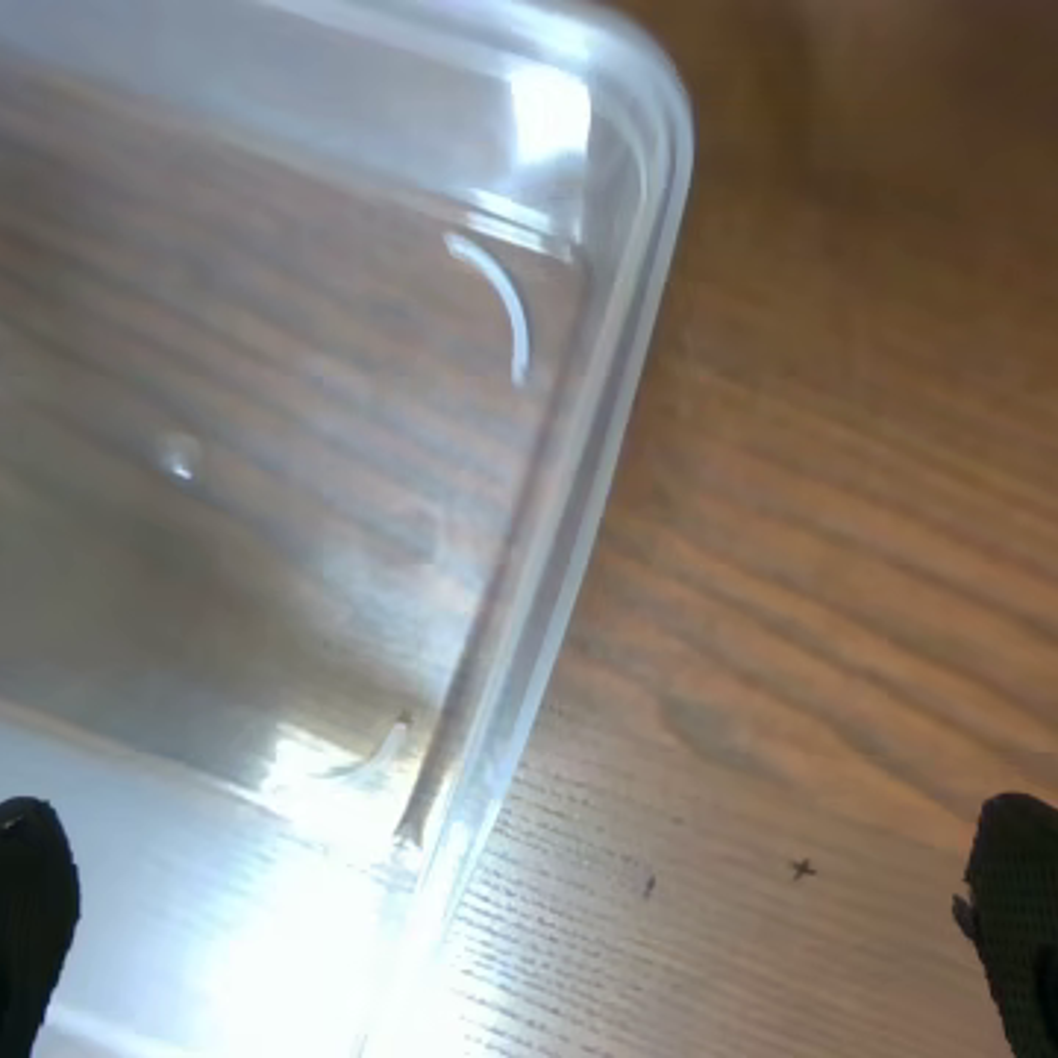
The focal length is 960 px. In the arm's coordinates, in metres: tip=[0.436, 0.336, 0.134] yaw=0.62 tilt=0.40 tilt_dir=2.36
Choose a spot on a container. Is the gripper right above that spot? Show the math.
Container: at (116, 304)
Spot straight below the gripper: (546, 644)
Offset right in the picture ≈ -0.110 m
Offset up in the picture ≈ 0.085 m
Picture right, in the arm's axes = (cos(yaw), sin(yaw)) = (cos(0.62), sin(0.62)) = (0.814, 0.581)
Picture up, in the arm's axes = (-sin(yaw), cos(yaw)) = (-0.581, 0.814)
Move = offset right * picture right + offset up * picture up = -0.110 * (0.814, 0.581) + 0.085 * (-0.581, 0.814) = (-0.139, 0.005) m
New position = tip + move = (0.436, 0.336) + (-0.139, 0.005) = (0.297, 0.341) m
Length of the move = sqrt((-0.139)^2 + 0.005^2) = 0.139 m
Lined up (within 0.02 m)? 0.139 >= 0.02, so no
